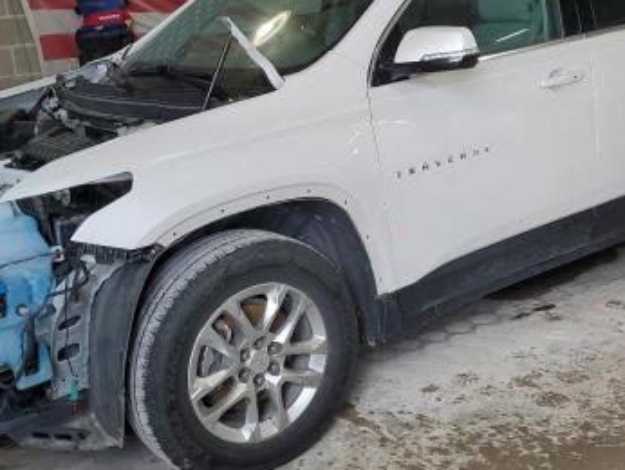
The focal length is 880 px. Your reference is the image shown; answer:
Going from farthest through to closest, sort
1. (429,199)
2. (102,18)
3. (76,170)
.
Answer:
(102,18) → (429,199) → (76,170)

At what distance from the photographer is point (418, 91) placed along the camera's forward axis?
299cm

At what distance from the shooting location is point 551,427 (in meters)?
3.02

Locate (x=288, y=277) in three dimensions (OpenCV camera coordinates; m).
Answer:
(-0.07, 0.13, 2.76)

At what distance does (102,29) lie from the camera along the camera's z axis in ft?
23.0

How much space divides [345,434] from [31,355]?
3.61 feet

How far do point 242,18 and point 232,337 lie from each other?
1.35 m

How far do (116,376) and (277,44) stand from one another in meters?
1.28

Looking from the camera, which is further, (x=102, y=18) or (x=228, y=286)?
(x=102, y=18)

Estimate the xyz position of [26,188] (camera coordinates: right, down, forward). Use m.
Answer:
(-0.80, -0.13, 2.51)

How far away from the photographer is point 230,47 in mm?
3115

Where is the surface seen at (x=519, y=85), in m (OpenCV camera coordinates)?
(0.77, -0.56, 3.23)

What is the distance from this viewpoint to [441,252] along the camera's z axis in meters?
3.15

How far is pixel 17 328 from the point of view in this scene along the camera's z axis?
2608mm

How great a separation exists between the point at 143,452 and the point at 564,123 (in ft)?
6.49

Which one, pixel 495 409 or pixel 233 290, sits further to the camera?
pixel 495 409

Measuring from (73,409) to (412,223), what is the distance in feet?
4.09

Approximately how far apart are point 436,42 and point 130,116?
1050mm

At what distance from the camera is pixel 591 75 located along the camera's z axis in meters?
3.44

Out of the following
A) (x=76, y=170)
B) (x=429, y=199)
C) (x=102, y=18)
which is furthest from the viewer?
(x=102, y=18)

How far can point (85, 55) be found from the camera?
279 inches

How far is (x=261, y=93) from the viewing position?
9.32 ft

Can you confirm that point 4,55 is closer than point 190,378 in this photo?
No
